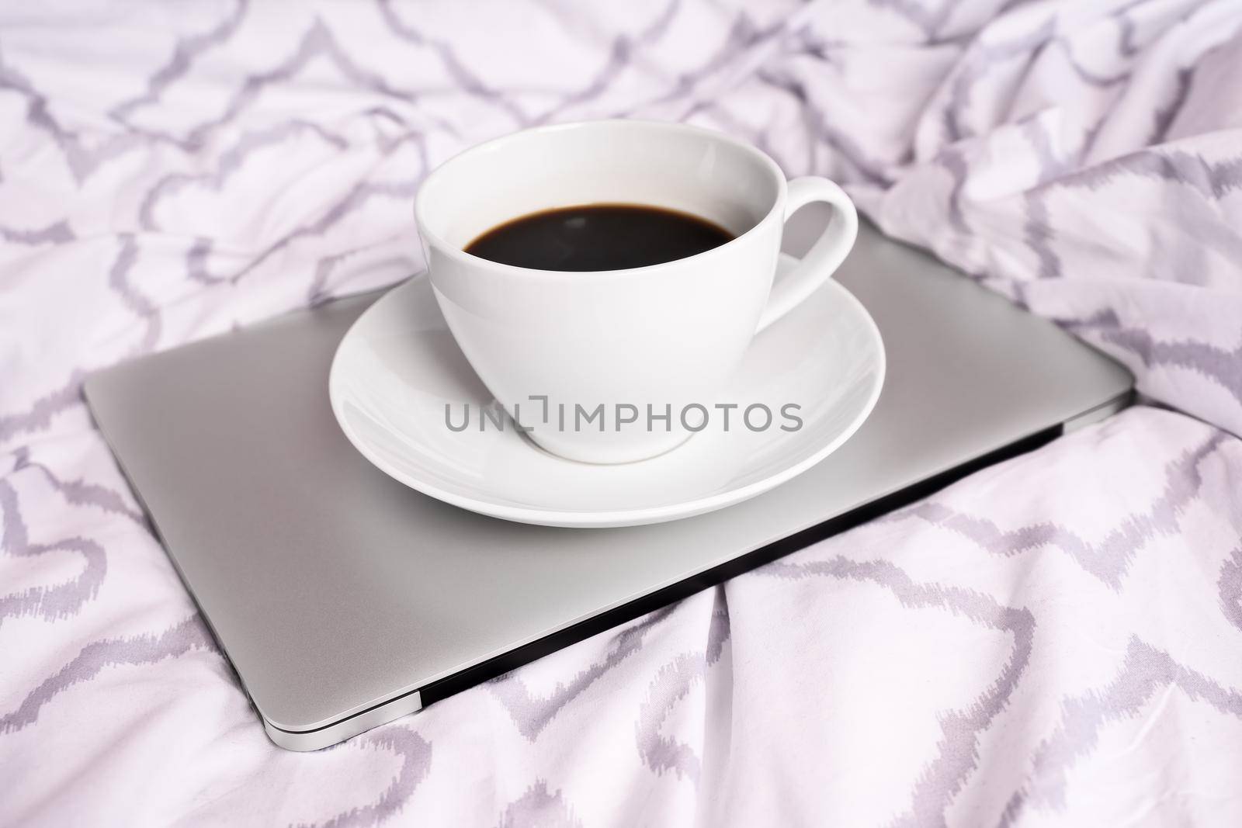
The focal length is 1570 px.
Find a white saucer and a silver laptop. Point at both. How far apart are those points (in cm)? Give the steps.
White saucer: pixel (581, 494), depth ≈ 43.4 cm
Silver laptop: pixel (488, 586), depth ≈ 41.8 cm
Difference in the image plane ≈ 3.4 cm
Depth difference = 43.4 − 41.8 = 1.6 cm
Straight-line distance = √(difference in the image plane² + depth difference²) = √(3.4² + 1.6²) = 3.8 cm
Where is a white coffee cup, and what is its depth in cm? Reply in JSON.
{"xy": [627, 306], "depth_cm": 40.4}
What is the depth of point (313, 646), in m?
0.404
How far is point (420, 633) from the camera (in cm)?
40.6
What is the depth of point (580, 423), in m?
0.435
